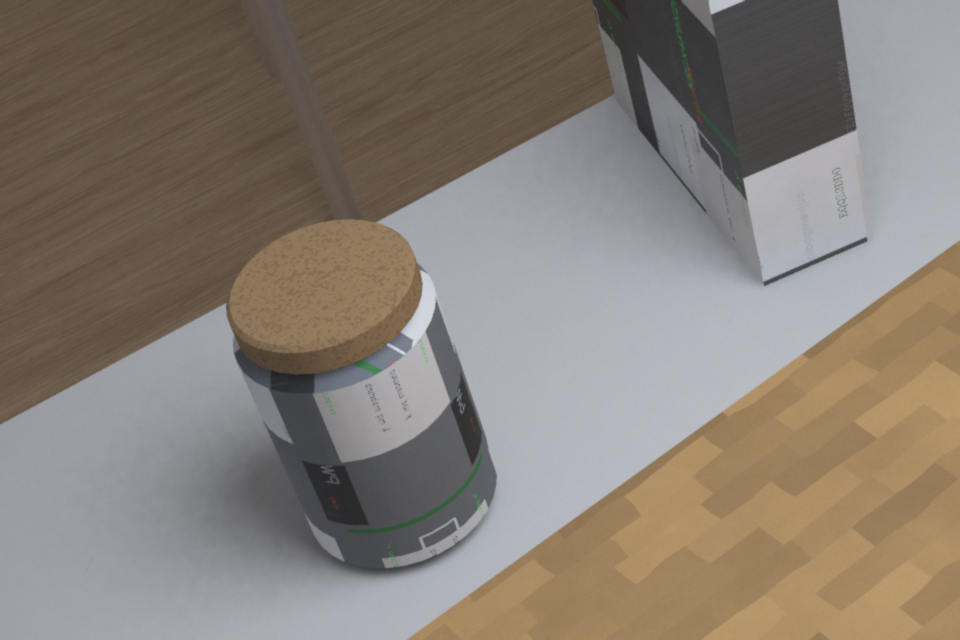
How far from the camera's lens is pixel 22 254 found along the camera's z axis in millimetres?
2166

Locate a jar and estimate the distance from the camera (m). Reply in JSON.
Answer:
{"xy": [362, 392], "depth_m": 0.728}

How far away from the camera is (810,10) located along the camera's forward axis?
79.0cm

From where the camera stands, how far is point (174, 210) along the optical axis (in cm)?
215.7

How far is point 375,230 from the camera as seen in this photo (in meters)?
0.757

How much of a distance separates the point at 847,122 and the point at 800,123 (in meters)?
0.023

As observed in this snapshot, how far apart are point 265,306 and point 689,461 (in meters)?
0.190

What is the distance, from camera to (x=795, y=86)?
31.89 inches

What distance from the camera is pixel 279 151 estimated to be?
2.193m

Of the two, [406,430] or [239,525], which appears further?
[239,525]

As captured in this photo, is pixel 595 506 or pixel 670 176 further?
pixel 670 176

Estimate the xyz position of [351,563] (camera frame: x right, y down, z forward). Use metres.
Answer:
(-0.053, 0.100, 0.798)

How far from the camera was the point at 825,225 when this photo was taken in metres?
0.860

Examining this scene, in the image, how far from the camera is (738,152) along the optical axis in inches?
32.28

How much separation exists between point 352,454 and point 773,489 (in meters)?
0.170

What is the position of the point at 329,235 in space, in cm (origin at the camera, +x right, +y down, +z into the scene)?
(-5.9, -3.3, 76.2)

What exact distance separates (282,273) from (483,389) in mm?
146

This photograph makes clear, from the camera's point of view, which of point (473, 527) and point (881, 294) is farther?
point (881, 294)
